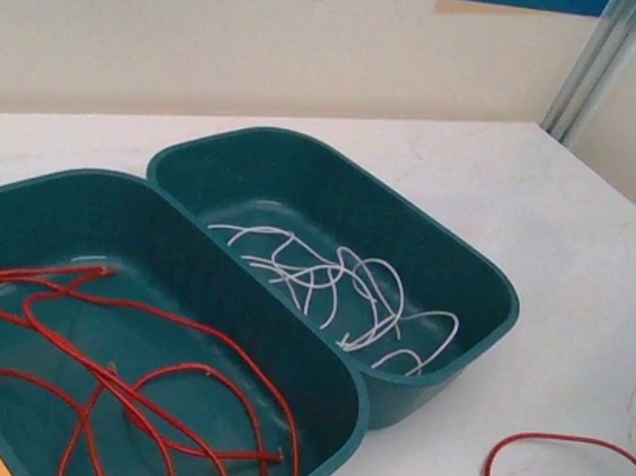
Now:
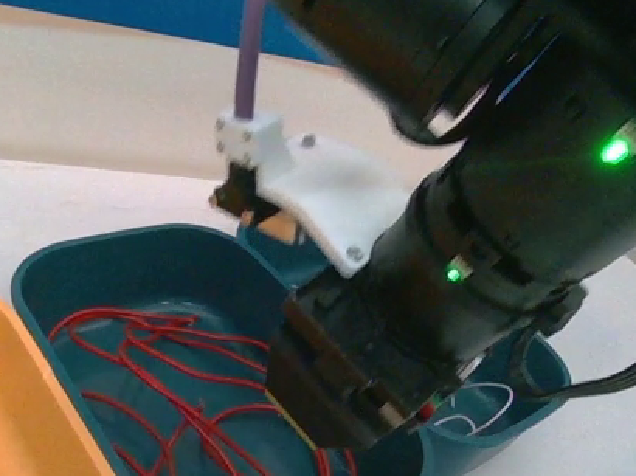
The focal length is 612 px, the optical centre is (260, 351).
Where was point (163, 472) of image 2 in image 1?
[83, 447]
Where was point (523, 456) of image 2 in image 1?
[474, 383]
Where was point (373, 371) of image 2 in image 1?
moved
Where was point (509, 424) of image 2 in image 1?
[458, 350]
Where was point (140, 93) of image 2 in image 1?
[29, 22]
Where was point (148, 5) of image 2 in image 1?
out of view
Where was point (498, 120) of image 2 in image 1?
moved
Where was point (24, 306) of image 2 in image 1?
out of view
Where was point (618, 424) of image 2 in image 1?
[572, 336]
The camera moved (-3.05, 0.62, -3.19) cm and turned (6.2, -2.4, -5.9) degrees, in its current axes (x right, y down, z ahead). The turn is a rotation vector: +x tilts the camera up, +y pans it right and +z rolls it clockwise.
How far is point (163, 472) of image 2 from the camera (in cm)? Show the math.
In image 1: (83, 447)
Lens distortion: small
Corrected for the turn = (83, 447) rotated by (-6.2, 2.4, 5.9) degrees = (95, 497)
Parallax in x = 95 - 163 = -68 px
Pixels from centre = 95 - 260 = -165 px
Depth = (focal length * move right - pixels from centre * move ahead) / parallax = (612 * (-3.05) - (-165) * (-3.19)) / (-68) = (-1866.6 - 526.35) / (-68) = -2392.95 / (-68) = 35.2 cm
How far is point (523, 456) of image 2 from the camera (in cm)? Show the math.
In image 1: (474, 383)
Lens distortion: small
Corrected for the turn = (474, 383) rotated by (-6.2, 2.4, 5.9) degrees = (498, 475)
Parallax in x = 498 - 523 = -25 px
Pixels from centre = 498 - 260 = 238 px
Depth = (focal length * move right - pixels from centre * move ahead) / parallax = (612 * (-3.05) - 238 * (-3.19)) / (-25) = (-1866.6 - (-759.22)) / (-25) = -1107.38 / (-25) = 44.3 cm
